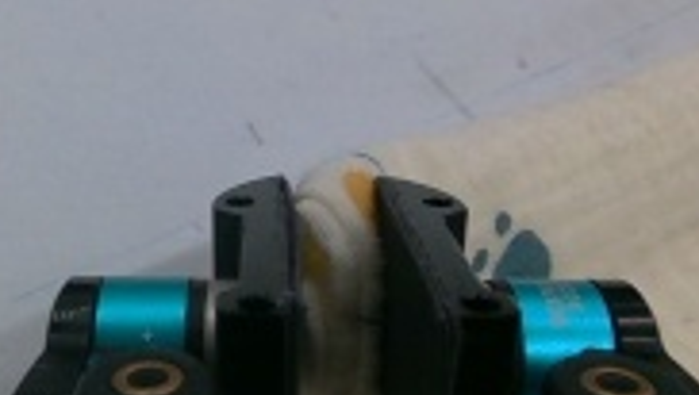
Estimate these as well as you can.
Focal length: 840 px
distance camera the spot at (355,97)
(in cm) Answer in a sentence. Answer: The camera sees the spot at (355,97) at a depth of 17.1 cm.
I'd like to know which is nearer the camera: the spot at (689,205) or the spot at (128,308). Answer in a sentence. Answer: Weighing the spot at (689,205) against the spot at (128,308) for camera distance, the nearer is the spot at (128,308).
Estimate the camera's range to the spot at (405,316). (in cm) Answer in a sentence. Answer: Measured from the camera, the spot at (405,316) is 9.0 cm away.
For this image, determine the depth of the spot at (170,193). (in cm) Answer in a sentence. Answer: The estimated depth of the spot at (170,193) from the camera is 14.7 cm.
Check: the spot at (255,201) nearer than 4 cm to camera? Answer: No
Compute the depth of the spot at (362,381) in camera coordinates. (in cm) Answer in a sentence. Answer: Looking through the camera, the spot at (362,381) is about 10.0 cm away.
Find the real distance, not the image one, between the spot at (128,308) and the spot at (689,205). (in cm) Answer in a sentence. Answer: Measured point to point, the spot at (128,308) and the spot at (689,205) are 10.3 cm apart.
